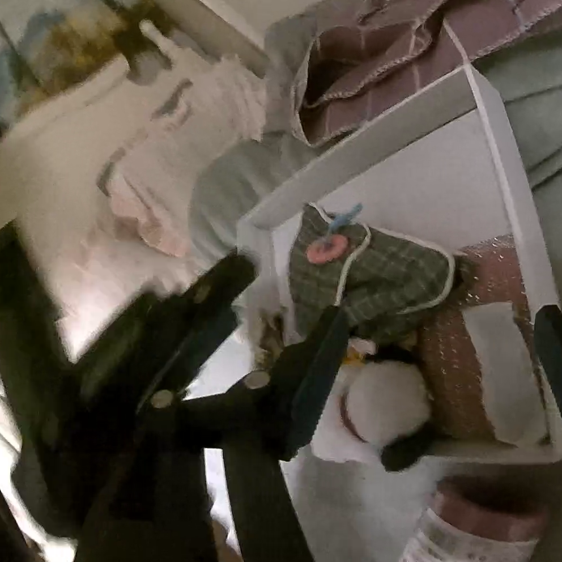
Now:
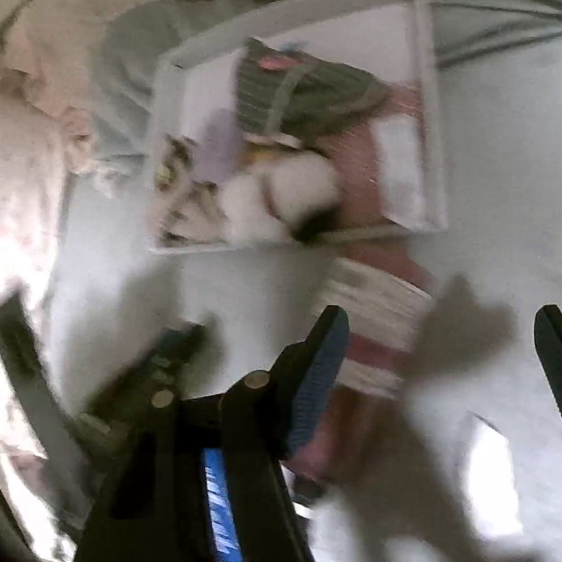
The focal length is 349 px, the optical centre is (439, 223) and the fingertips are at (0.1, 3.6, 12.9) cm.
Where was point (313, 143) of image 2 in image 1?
[393, 345]
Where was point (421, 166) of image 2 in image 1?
[529, 366]
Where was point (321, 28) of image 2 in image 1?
[385, 171]
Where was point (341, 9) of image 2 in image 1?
[400, 143]
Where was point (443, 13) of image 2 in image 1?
[531, 109]
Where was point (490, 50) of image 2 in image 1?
out of view
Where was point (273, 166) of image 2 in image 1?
[352, 379]
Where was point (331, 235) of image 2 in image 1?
[432, 455]
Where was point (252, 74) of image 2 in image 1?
[301, 267]
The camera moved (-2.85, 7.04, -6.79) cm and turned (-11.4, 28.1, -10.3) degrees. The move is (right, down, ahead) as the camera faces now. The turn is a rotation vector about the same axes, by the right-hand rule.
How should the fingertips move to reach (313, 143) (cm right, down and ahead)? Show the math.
Match in image 1: (393, 345)
Lens distortion: small
Corrected for the turn = (393, 345) rotated by (11.4, -28.1, 10.3) degrees = (177, 260)
Parallax in x = 177 - 313 = -136 px
Pixels from centre = 177 - 439 = -262 px
Depth = (focal length * move right - pixels from centre * move ahead) / parallax = (349 * (-2.85) - (-262) * (-6.79)) / (-136) = (-994.65 - 1778.98) / (-136) = -2773.63 / (-136) = 20.4 cm
Right of the camera: about -7.9 cm
Down from the camera: about -5.0 cm
From the fingertips = (right, down, depth) - fingertips = (-7.9, -5.0, 20.4) - (0.1, 3.6, 12.9) = (-8.0, -8.6, 7.5) cm
Between the fingers? no
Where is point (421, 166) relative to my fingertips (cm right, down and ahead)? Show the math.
Match in image 1: (529, 366)
Lens distortion: too large to triangulate
Estimated depth: about 21.5 cm
Right of the camera = (x - centre x) * depth / focal length = (421 - 439) * 21.5 / 349 = -1.1 cm
Down from the camera = (y - centre y) * depth / focal length = (166 - 223) * 21.5 / 349 = -3.5 cm
From the fingertips = (right, down, depth) - fingertips = (-1.1, -3.5, 21.5) - (0.1, 3.6, 12.9) = (-1.2, -7.1, 8.6) cm
Between the fingers? no
